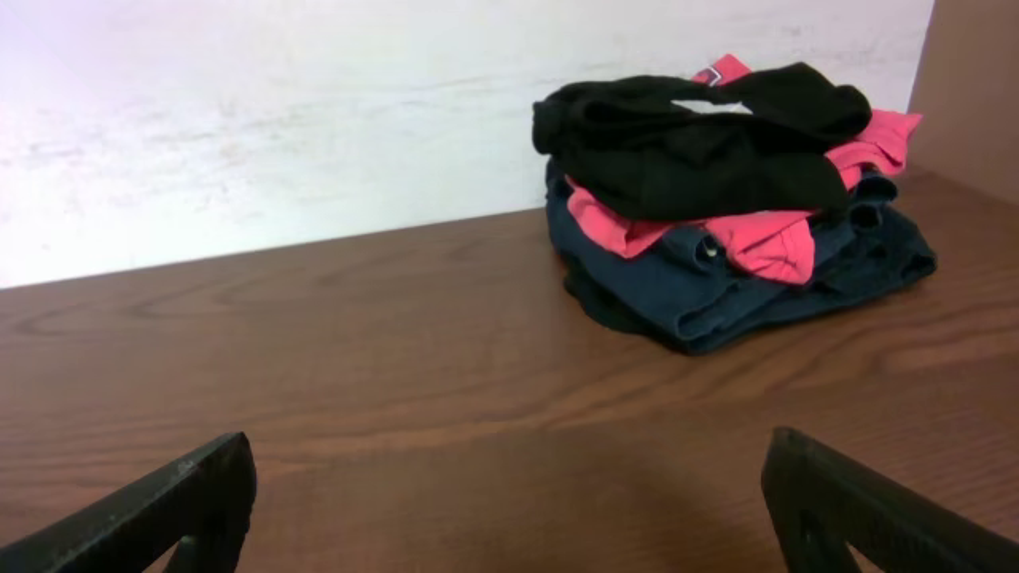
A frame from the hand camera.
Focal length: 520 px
### Where along the depth axis is the black garment at (674,164), counting from the camera?
339 mm.

### For this image, determine the depth of the navy garment at (671,295).
347 mm.

### If you measured the black garment at (674,164) with a tape, what would you get along its longest side?
214 mm.

### What is the Euclidean distance between the navy garment at (671,295) and the black garment at (674,164)?
86 mm.

